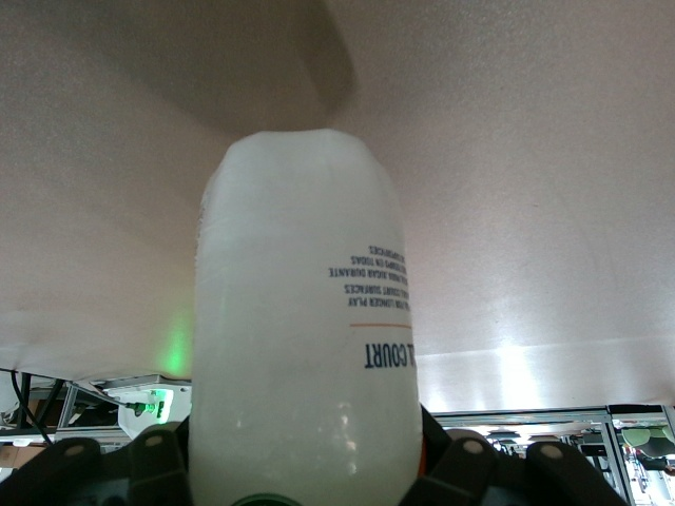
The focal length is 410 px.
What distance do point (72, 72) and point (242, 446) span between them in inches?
5.87

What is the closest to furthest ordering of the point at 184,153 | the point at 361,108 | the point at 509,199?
the point at 361,108 < the point at 184,153 < the point at 509,199

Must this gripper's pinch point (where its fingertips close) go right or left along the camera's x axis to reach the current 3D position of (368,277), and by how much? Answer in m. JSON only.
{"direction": "right", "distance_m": 0.018}

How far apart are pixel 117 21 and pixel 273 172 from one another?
7.7 centimetres

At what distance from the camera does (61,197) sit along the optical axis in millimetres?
224

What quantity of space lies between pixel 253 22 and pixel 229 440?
0.13 metres

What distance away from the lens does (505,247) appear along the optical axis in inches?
11.08

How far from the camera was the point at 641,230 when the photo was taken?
10.33 inches

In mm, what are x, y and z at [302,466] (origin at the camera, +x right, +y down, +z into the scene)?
(-9, 49, 96)

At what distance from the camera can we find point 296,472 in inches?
3.76

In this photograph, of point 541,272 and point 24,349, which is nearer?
point 541,272

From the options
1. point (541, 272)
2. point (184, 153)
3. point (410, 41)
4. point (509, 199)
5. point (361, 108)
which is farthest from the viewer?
point (541, 272)

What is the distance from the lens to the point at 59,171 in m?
0.20

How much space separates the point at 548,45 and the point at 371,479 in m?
0.15

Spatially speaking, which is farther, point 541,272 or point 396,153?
point 541,272

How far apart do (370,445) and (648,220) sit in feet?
0.81

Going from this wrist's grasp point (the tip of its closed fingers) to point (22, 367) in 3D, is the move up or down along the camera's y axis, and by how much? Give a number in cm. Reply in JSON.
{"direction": "down", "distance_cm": 10.5}

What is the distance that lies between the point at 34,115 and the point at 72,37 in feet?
0.17

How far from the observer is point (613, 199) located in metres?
0.23

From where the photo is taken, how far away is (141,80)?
156 millimetres

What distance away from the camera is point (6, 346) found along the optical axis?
50.3 cm

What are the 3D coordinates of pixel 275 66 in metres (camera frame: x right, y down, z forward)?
(-0.024, -0.071, 0.151)

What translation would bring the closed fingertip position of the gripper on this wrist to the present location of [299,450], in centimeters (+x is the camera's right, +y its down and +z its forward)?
(0.0, -1.6, -6.8)

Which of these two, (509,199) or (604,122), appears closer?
(604,122)

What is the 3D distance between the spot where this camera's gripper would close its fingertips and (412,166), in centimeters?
12.4

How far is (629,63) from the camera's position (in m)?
0.15

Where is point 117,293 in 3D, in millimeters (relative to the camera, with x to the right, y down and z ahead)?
(-192, 31, 350)
